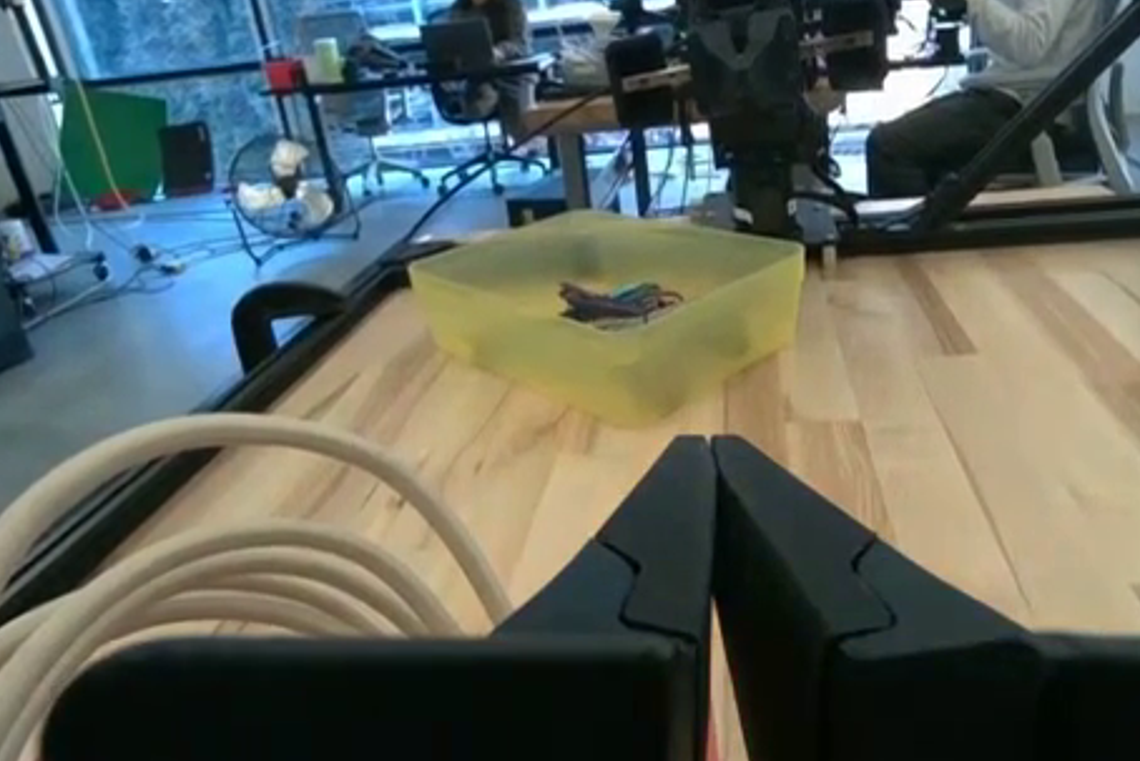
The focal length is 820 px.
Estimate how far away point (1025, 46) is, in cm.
202.7
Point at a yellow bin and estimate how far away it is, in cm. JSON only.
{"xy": [623, 375], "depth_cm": 48.1}
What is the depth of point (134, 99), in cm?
471.9
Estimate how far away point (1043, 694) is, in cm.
3.5
